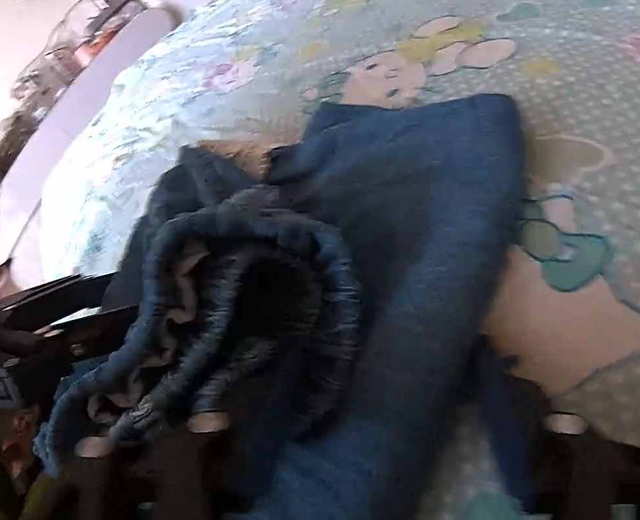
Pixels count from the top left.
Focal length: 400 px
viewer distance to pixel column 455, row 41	0.202m
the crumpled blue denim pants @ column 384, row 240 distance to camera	0.133m
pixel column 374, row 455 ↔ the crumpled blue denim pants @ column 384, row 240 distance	0.069m
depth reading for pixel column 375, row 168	0.148m
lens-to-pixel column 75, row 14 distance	1.308m
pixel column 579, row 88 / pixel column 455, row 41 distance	0.092m
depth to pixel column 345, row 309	0.114m
